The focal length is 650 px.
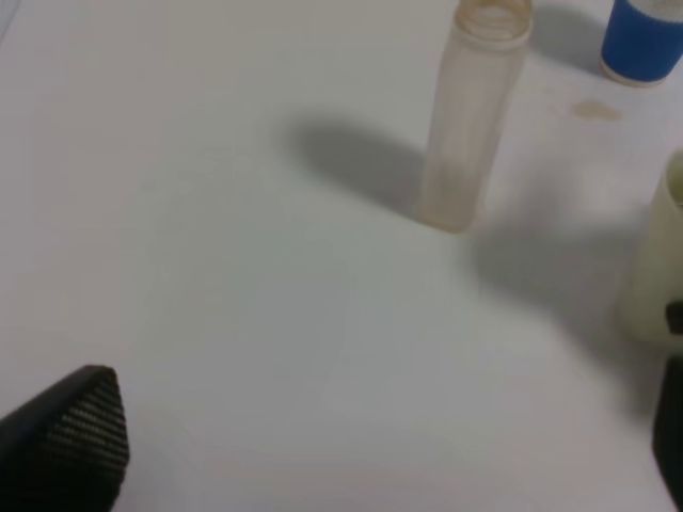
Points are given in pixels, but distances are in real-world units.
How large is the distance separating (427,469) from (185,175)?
0.861 feet

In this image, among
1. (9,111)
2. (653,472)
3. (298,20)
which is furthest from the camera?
(298,20)

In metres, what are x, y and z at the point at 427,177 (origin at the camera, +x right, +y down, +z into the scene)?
(0.053, -0.054, 0.426)

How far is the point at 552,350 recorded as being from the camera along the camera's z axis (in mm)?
389

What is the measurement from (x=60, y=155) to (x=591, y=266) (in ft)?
1.240

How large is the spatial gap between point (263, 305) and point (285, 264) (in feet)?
0.115

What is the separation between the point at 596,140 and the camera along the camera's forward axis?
1.683 feet

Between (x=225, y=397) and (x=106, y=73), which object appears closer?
(x=225, y=397)

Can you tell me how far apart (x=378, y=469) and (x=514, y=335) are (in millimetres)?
121

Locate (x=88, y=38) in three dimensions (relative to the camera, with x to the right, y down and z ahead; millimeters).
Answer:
(-221, -189, 558)

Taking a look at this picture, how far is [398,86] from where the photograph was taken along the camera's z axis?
1.776ft

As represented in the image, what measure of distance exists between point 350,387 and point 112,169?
23.7cm

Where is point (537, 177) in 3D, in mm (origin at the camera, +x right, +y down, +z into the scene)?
(141, -61, 483)

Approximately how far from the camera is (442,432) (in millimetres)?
352

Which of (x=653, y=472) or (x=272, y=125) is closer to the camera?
(x=653, y=472)

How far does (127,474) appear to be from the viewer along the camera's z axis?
1.076 ft

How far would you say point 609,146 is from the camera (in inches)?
20.05

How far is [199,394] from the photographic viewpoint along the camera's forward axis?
1.174 feet

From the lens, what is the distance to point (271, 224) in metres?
0.438

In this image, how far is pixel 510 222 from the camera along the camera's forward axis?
45.3cm

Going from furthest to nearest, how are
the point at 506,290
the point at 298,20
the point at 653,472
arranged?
1. the point at 298,20
2. the point at 506,290
3. the point at 653,472

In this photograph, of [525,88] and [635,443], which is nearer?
[635,443]

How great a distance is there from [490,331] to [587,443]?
82 mm
